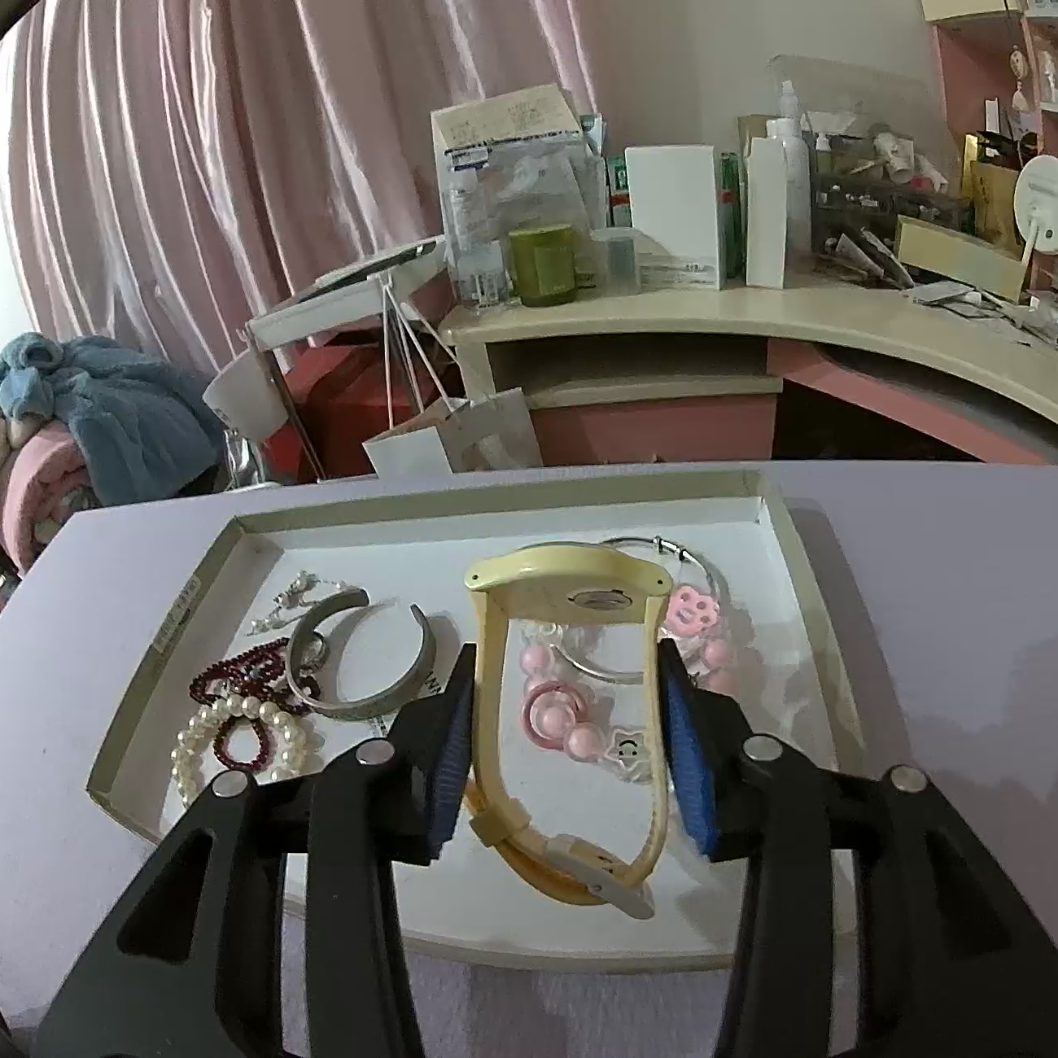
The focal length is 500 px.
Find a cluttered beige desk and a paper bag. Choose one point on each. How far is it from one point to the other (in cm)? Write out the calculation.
Cluttered beige desk: at (734, 318), depth ≈ 48.5 cm
Paper bag: at (449, 440), depth ≈ 52.8 cm
Offset across the image ≈ 33.3 cm
Depth offset = 52.8 - 48.5 = 4.3 cm
Total distance = √(offset across the image² + depth offset²) = √(33.3² + 4.3²) = 33.6 cm
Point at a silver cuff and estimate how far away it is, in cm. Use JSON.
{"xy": [360, 652], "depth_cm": 20.2}
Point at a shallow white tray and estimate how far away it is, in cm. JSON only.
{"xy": [239, 538], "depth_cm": 25.5}
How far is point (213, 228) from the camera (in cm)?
67.8
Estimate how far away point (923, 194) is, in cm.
54.3
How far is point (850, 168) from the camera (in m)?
0.548
